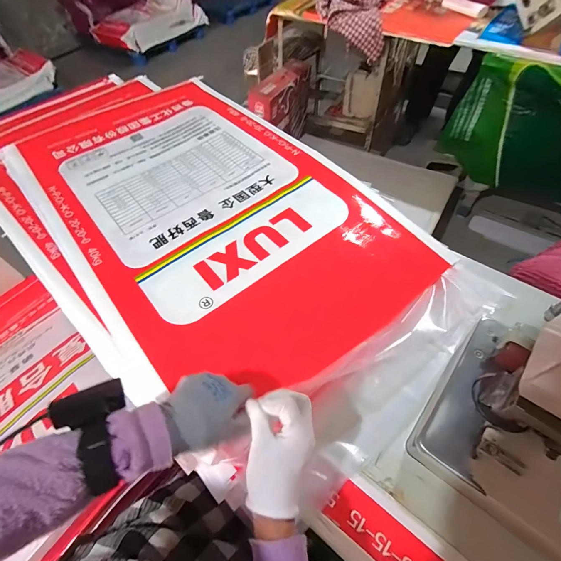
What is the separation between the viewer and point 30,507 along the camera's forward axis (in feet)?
0.781

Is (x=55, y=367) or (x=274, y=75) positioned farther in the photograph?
(x=274, y=75)

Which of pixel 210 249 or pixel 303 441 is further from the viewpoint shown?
pixel 210 249

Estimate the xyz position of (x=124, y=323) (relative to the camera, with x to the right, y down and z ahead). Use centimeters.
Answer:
(-25.6, 7.0, 49.6)

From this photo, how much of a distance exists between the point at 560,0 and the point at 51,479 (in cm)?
171.8

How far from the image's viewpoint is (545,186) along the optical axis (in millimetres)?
1416

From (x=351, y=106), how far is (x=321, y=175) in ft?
3.955

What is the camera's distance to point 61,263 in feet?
1.825

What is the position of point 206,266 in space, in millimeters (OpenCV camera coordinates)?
(-133, -23, 548)

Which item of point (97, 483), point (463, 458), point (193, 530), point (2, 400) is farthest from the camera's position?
point (2, 400)

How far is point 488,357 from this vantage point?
450 mm

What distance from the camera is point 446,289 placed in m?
0.553

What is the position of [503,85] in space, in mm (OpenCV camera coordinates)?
(838, -731, 1225)

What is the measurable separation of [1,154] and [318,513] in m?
1.002

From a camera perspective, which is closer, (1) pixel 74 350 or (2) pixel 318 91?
(1) pixel 74 350

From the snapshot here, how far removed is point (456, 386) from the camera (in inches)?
16.88

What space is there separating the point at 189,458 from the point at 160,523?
0.122 metres

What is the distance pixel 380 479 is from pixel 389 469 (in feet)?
0.063

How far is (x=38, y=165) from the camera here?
0.712 m

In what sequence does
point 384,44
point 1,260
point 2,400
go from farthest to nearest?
point 384,44 → point 1,260 → point 2,400

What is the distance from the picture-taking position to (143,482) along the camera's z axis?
540 millimetres

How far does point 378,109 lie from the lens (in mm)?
1582

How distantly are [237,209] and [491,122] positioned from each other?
1.316 m
